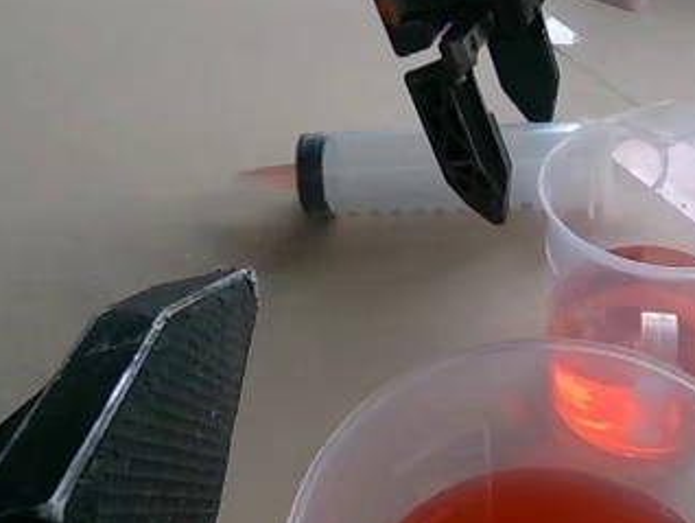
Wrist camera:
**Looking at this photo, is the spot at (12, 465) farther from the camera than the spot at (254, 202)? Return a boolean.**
False

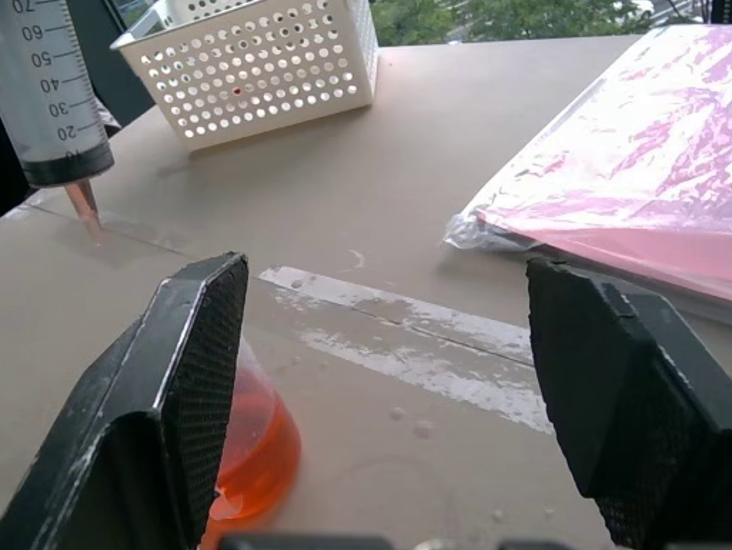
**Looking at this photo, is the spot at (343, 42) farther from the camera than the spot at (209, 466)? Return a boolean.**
True

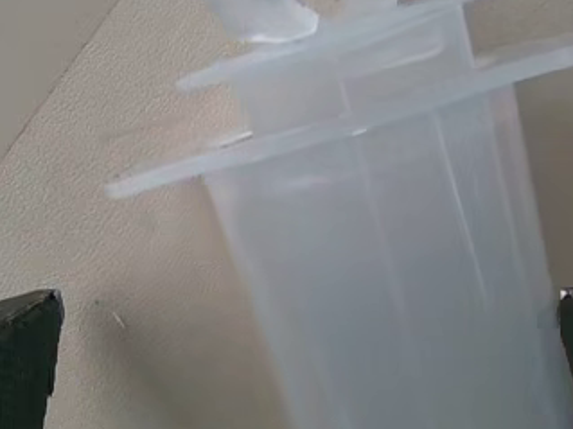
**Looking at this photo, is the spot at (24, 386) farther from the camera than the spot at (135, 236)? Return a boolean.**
False

